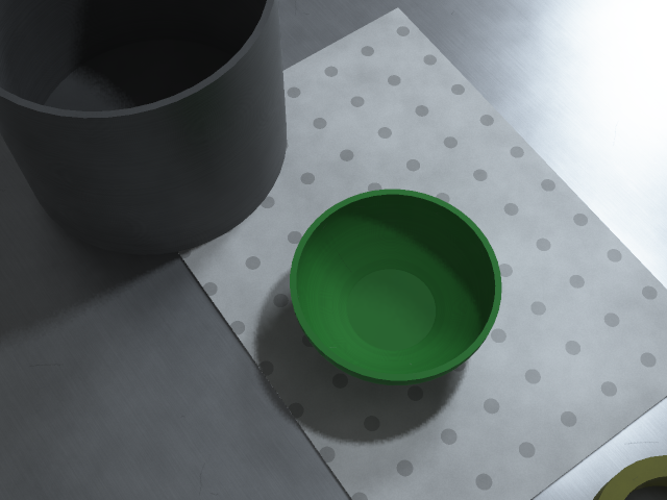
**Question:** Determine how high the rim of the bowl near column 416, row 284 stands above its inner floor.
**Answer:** About 4.4 centimetres.

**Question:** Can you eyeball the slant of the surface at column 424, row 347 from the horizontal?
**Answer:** About 32 deg.

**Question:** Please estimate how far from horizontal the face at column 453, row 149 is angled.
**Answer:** About 0 deg.

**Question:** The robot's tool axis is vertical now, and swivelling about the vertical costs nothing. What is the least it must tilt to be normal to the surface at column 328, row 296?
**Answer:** About 38 deg.

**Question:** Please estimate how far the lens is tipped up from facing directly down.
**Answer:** About 27 deg.

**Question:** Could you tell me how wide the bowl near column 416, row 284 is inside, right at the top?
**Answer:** About 12.0 centimetres.

